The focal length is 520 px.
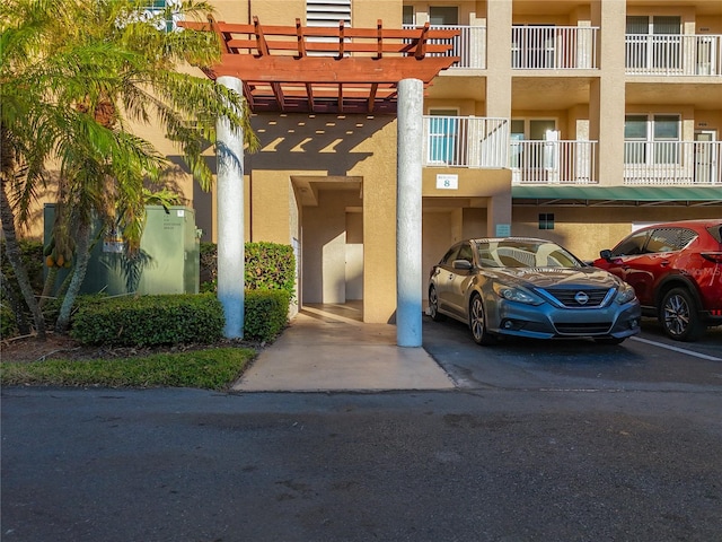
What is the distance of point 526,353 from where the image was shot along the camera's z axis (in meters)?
6.88

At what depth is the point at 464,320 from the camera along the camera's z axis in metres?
8.09

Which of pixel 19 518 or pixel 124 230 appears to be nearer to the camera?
pixel 19 518

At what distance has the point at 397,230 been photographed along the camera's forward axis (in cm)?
725

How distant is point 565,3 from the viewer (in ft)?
49.1

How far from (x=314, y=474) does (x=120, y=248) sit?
235 inches

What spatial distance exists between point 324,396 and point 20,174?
4.97 m

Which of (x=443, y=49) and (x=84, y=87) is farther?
(x=443, y=49)

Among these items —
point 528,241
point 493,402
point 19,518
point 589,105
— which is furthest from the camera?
point 589,105

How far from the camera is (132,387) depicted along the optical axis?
509 centimetres

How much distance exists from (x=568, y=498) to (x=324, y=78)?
5968mm

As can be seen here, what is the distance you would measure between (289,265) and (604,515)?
7187 mm

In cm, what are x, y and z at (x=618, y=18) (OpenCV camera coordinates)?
(690, -675, 1395)

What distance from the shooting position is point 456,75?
13656 millimetres

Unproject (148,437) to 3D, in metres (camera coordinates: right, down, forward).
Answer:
(-1.56, 1.22, 3.82)

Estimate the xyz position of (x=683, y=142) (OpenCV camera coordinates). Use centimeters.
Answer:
(868, -345, 1403)

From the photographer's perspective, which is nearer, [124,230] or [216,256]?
[124,230]

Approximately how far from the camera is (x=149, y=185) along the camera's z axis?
9.52 meters

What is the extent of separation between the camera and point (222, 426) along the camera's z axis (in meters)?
4.09

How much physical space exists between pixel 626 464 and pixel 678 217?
12935 millimetres

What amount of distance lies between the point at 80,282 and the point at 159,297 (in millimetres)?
1011

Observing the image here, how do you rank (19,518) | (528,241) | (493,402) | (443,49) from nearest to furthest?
1. (19,518)
2. (493,402)
3. (443,49)
4. (528,241)

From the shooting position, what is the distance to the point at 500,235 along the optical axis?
11406 mm
